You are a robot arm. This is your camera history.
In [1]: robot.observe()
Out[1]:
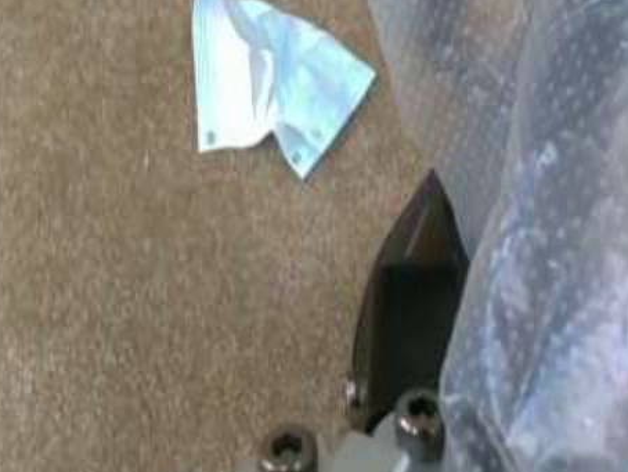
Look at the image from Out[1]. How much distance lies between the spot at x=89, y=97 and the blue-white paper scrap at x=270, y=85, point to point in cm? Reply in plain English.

The distance of the spot at x=89, y=97 from the blue-white paper scrap at x=270, y=85 is about 12.7 centimetres.

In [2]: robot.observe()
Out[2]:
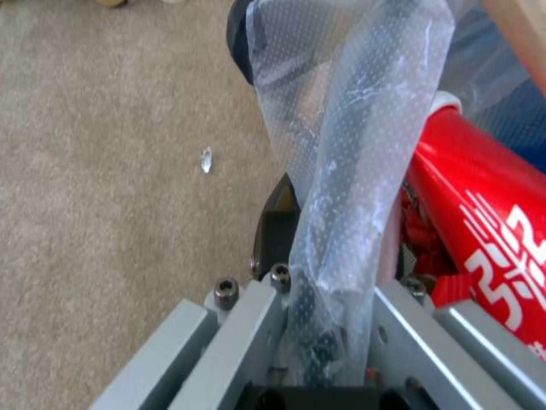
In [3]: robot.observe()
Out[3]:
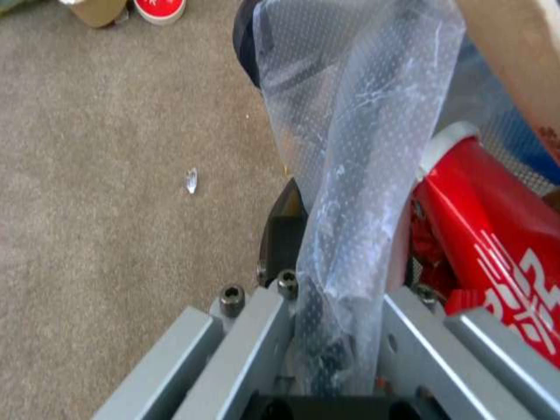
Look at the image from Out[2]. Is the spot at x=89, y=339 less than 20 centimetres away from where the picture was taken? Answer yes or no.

No

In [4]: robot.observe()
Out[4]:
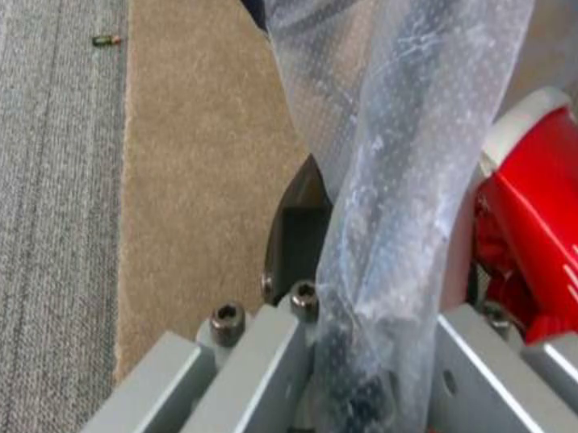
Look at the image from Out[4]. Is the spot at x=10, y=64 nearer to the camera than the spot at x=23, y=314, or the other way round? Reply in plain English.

Of the two, the spot at x=23, y=314 and the spot at x=10, y=64, the one nearest the camera is the spot at x=23, y=314.

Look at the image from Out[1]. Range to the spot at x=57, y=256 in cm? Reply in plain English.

The estimated depth of the spot at x=57, y=256 from the camera is 44.6 centimetres.

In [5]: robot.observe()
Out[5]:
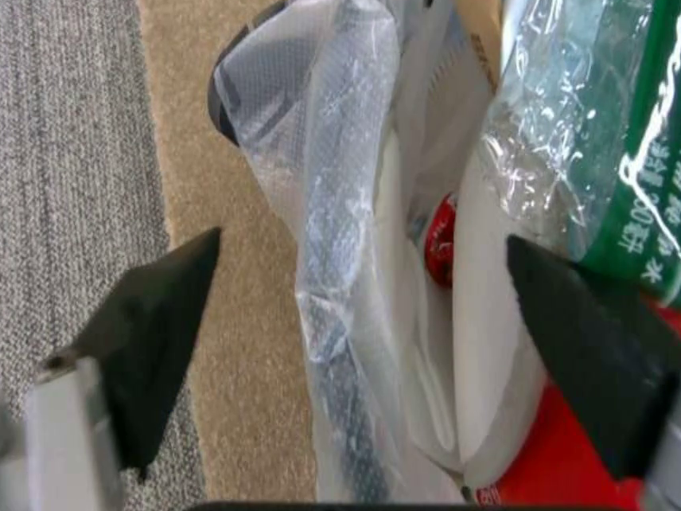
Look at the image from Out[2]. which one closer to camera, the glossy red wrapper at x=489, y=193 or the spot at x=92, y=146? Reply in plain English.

Of the spot at x=92, y=146 and the glossy red wrapper at x=489, y=193, the one nearer the lens is the glossy red wrapper at x=489, y=193.

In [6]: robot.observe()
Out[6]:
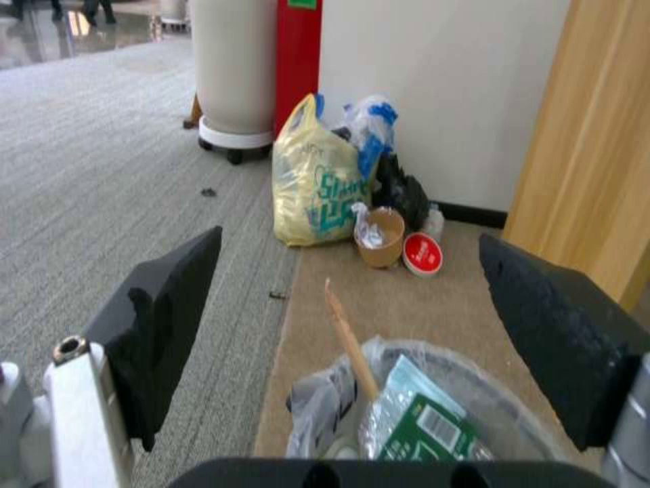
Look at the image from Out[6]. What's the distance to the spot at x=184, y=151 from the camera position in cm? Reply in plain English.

The range from the camera to the spot at x=184, y=151 is 145.0 centimetres.

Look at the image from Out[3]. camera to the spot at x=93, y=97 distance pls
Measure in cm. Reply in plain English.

Along the camera's viewing axis, the spot at x=93, y=97 is 54.5 centimetres out.

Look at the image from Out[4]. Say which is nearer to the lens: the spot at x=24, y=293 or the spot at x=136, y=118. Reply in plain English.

Weighing the spot at x=24, y=293 against the spot at x=136, y=118 for camera distance, the nearer is the spot at x=24, y=293.

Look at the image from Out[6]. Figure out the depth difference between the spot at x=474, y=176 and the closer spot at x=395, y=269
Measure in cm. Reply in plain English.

The offset in depth of the spot at x=474, y=176 relative to the spot at x=395, y=269 is 18.3 centimetres.

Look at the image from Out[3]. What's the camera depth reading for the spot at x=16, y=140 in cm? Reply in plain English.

Along the camera's viewing axis, the spot at x=16, y=140 is 49.4 centimetres out.

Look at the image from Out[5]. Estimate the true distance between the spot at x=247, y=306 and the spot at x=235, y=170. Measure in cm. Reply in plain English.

Taking depth into account, the spot at x=247, y=306 and the spot at x=235, y=170 are 9.9 centimetres apart.

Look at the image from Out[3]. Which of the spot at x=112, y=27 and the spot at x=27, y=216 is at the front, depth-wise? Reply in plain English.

Looking at the spot at x=112, y=27 and the spot at x=27, y=216, what sits nearer the lens is the spot at x=27, y=216.

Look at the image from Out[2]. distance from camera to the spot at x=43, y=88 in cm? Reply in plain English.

In camera coordinates, the spot at x=43, y=88 has a depth of 51.6 centimetres.

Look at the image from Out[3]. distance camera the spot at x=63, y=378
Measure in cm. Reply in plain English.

The spot at x=63, y=378 sits 37.4 centimetres from the camera.

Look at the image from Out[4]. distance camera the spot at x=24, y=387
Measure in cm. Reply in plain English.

The estimated depth of the spot at x=24, y=387 from the camera is 41.5 centimetres.

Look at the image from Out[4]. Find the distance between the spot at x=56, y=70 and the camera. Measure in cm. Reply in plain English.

Relative to the camera, the spot at x=56, y=70 sits at a depth of 56.5 centimetres.

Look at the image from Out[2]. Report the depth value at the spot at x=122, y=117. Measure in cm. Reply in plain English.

The spot at x=122, y=117 is at a depth of 50.6 centimetres.

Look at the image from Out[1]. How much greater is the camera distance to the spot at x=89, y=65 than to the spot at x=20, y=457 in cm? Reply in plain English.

The depth of the spot at x=89, y=65 minus the depth of the spot at x=20, y=457 comes out to 8.8 centimetres.

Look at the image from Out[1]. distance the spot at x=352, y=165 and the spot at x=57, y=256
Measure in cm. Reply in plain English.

The spot at x=352, y=165 and the spot at x=57, y=256 sit about 19.5 centimetres from each other.

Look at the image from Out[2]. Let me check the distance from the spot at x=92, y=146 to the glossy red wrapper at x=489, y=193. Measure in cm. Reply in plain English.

The spot at x=92, y=146 and the glossy red wrapper at x=489, y=193 are 55.6 centimetres apart.

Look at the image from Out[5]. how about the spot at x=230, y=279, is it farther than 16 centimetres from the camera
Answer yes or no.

Yes

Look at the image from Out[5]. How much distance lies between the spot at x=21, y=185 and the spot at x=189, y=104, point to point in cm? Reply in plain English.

Straight-line distance, the spot at x=21, y=185 to the spot at x=189, y=104: 16.2 centimetres.

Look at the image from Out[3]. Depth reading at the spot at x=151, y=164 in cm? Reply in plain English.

The z-distance from the camera to the spot at x=151, y=164 is 50.2 centimetres.

